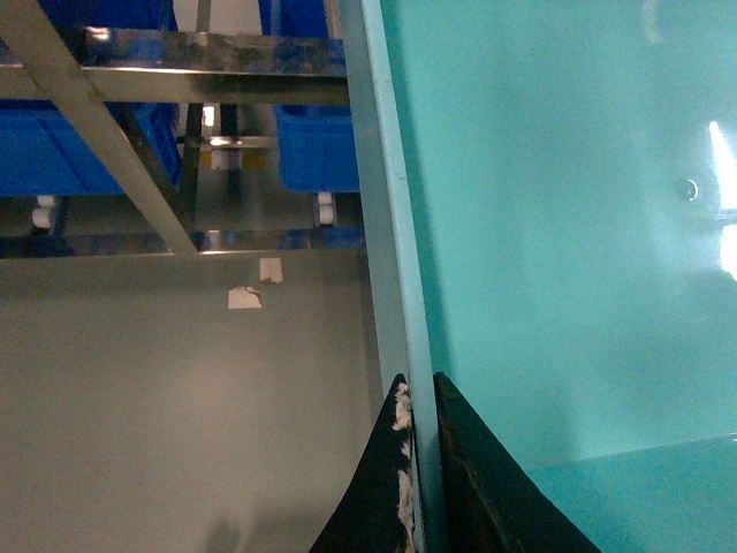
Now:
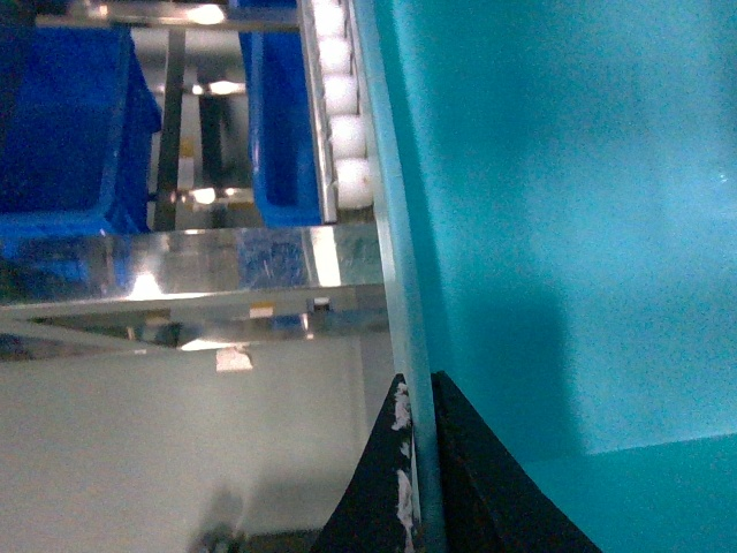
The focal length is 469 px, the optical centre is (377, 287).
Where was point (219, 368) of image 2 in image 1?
[230, 306]
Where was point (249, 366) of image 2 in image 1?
[258, 306]
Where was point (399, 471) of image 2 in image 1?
on the gripper
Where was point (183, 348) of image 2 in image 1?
[205, 253]
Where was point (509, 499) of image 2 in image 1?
on the gripper
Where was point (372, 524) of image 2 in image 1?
on the gripper
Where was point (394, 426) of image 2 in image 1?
on the gripper
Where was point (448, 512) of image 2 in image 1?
on the gripper
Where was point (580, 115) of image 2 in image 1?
out of view
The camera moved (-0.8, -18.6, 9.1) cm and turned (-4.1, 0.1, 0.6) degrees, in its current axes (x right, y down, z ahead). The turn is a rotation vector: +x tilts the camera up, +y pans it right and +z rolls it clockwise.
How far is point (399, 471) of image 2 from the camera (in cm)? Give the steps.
In image 1: it moves with the camera, so can't triangulate
Depth by eye ≈ 7.0 cm
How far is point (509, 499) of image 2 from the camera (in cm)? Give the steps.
In image 1: it moves with the camera, so can't triangulate
Depth by eye ≈ 6.6 cm
